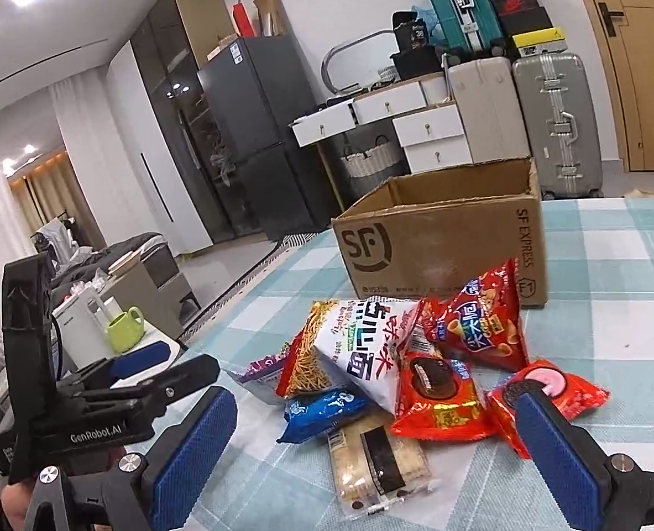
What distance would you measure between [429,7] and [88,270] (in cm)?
253.6

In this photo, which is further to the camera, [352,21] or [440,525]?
[352,21]

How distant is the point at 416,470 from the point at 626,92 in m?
2.694

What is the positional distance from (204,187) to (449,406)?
338.3cm

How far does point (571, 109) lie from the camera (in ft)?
4.164

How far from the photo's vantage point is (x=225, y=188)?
10.027 feet

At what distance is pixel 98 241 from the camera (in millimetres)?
3314

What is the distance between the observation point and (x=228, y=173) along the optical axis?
9.647ft

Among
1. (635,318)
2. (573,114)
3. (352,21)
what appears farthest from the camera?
(352,21)

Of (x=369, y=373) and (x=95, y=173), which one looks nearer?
(x=369, y=373)

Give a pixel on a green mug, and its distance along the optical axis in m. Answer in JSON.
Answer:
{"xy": [125, 325], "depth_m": 0.952}

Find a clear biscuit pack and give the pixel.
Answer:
[377,462]

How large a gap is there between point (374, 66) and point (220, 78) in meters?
1.206

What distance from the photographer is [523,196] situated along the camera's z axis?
0.826ft

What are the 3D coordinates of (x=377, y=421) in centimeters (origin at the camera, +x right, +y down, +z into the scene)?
(3.5, 11.4, 22.8)

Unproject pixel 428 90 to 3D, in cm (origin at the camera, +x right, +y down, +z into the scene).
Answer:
(54.4, -102.7, 171.3)

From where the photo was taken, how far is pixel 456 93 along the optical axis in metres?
1.603

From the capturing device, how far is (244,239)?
10.925 ft

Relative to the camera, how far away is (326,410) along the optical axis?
0.231m
